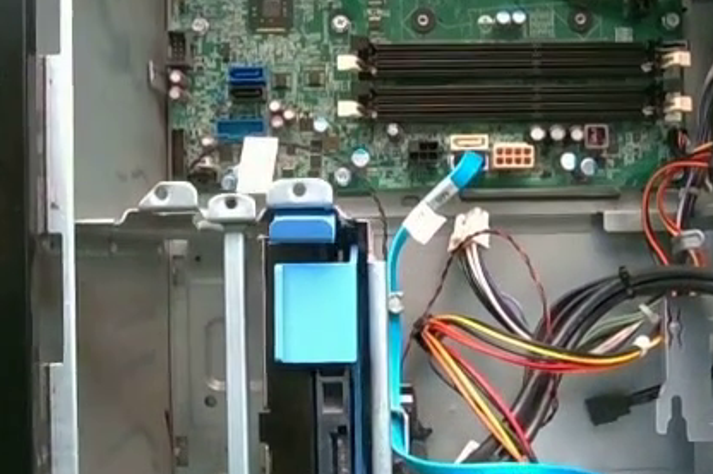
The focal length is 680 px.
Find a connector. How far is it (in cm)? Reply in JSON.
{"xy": [508, 154], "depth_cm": 30.9}
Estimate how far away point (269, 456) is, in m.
0.181
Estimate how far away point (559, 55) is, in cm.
31.5
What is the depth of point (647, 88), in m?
0.314
